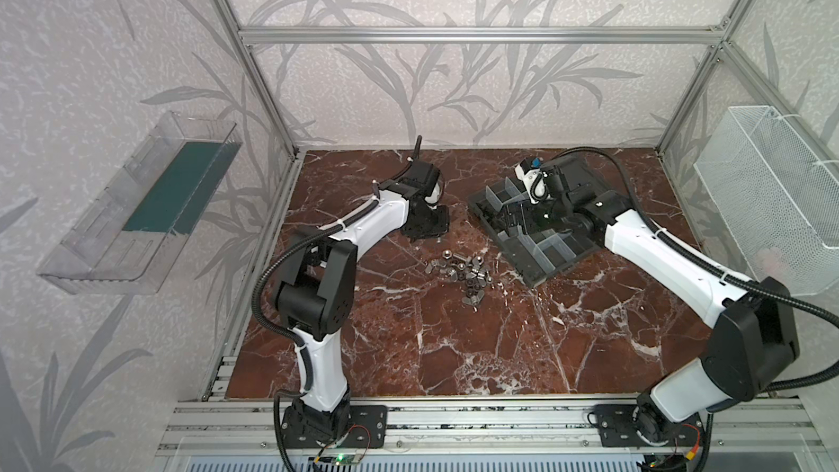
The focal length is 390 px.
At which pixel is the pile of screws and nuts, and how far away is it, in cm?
(469, 270), 96.1 cm
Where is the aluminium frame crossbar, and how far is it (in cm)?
(677, 35), 96.5 cm
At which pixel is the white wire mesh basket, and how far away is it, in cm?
(777, 228), 80.9 cm
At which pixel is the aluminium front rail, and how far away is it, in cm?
(216, 426), 76.5 cm
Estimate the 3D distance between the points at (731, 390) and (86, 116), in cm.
97.2
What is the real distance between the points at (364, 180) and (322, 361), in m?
0.652
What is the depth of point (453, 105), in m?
1.163
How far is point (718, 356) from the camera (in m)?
0.463
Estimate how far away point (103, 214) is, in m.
0.624
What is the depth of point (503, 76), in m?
1.093
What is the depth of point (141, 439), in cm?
69.6
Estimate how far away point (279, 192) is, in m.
1.193
